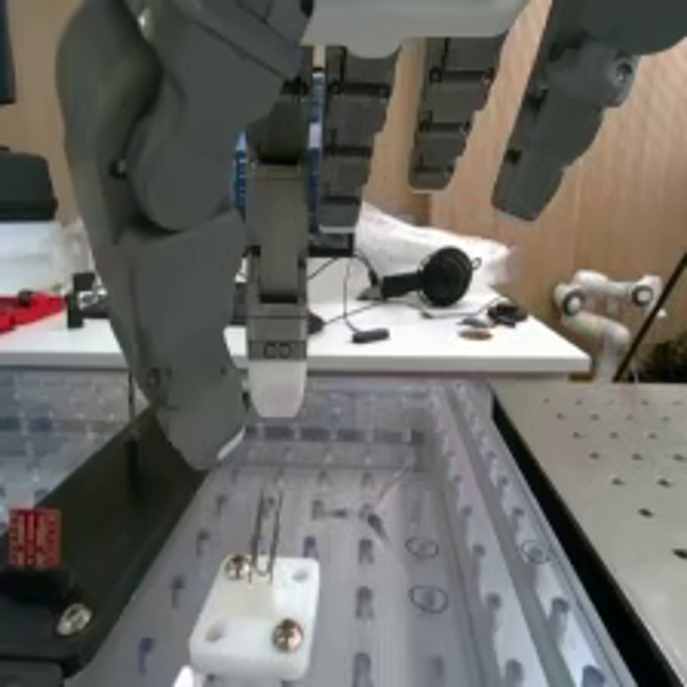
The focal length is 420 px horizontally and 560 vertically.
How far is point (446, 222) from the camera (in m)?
2.381
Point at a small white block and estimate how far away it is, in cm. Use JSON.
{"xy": [265, 621], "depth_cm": 14.5}
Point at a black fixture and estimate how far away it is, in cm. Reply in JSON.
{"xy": [130, 498], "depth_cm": 20.4}
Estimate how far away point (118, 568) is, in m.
0.165
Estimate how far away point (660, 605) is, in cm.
16.0
